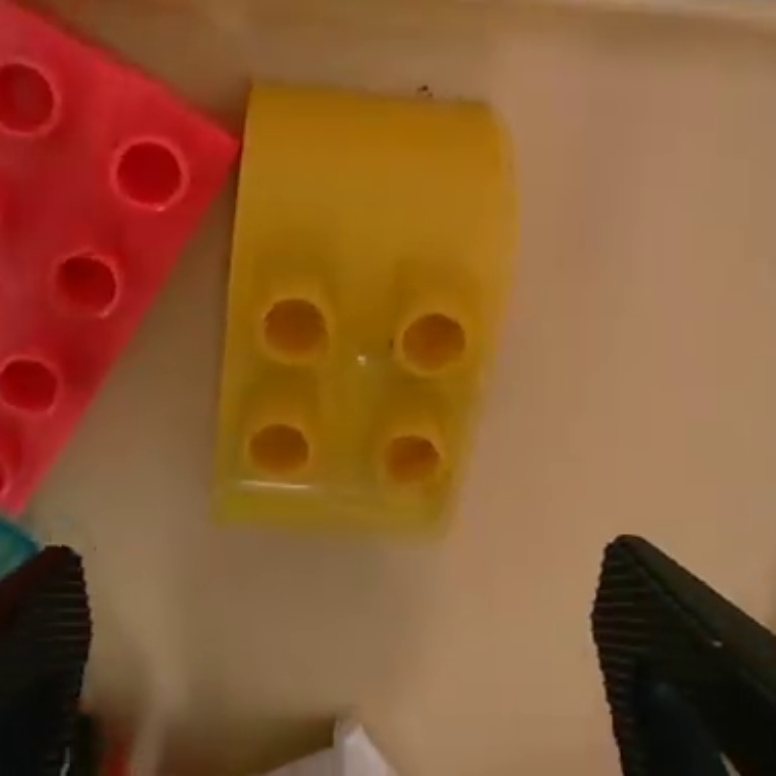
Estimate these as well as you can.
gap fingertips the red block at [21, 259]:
5.6 centimeters
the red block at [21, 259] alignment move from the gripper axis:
left by 4.0 centimeters / up by 3.4 centimeters
